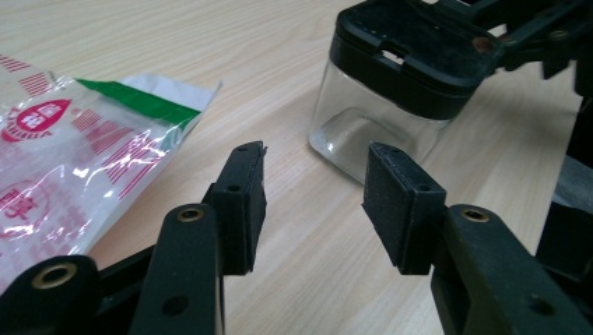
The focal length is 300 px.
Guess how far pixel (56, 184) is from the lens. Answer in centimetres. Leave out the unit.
11.0

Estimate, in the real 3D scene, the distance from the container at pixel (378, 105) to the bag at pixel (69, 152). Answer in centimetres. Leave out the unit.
13.9

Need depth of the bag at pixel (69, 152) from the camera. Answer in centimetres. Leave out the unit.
12.2

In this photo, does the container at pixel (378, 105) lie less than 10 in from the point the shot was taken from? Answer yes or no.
Yes.

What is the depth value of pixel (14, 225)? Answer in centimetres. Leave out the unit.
10.1

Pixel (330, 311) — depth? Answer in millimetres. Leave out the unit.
144

